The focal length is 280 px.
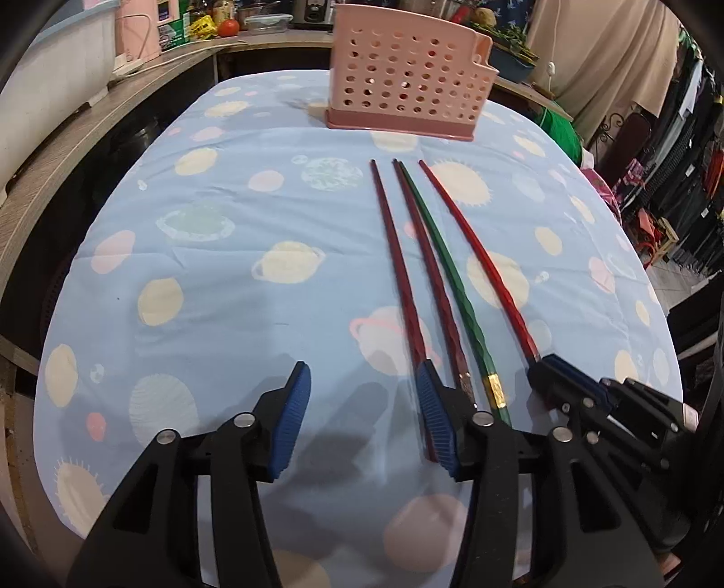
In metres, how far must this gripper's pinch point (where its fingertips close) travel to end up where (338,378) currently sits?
0.02

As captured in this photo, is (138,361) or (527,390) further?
(527,390)

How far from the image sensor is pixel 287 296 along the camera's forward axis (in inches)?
6.21

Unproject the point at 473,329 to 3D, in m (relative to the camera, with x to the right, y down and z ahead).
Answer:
(0.067, 0.022, 0.159)

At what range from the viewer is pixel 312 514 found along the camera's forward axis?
10.1cm

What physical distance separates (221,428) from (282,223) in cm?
14.7

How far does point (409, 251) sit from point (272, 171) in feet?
0.44

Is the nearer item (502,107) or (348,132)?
(348,132)

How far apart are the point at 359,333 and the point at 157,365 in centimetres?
12.1

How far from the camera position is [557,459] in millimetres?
53

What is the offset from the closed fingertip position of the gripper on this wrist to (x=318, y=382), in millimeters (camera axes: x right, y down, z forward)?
(-22, 11, 5)

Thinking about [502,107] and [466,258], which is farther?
[502,107]

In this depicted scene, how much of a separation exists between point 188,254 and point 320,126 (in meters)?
0.20

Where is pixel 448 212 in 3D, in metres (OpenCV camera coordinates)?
(0.070, -0.066, 0.214)

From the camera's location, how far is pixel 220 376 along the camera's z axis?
12.8 cm

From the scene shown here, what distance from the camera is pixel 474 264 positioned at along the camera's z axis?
18.9 cm

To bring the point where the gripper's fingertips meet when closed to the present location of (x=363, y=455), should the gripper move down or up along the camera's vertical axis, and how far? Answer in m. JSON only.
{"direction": "down", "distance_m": 0.045}

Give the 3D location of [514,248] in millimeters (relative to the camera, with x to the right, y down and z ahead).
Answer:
(126, -37, 205)

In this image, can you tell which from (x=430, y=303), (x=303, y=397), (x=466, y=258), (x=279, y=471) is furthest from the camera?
(x=466, y=258)

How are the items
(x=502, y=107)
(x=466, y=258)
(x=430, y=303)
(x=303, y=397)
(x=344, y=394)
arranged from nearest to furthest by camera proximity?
(x=303, y=397) < (x=344, y=394) < (x=430, y=303) < (x=466, y=258) < (x=502, y=107)

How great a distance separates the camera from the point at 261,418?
8.1cm

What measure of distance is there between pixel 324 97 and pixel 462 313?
345 millimetres

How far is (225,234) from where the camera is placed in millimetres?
174

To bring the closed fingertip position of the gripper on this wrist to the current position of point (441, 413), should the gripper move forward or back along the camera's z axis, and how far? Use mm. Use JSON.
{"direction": "back", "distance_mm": 45}

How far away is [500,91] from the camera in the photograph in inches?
25.06

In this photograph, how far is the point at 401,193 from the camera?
0.714ft

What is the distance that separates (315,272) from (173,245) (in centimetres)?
10.9
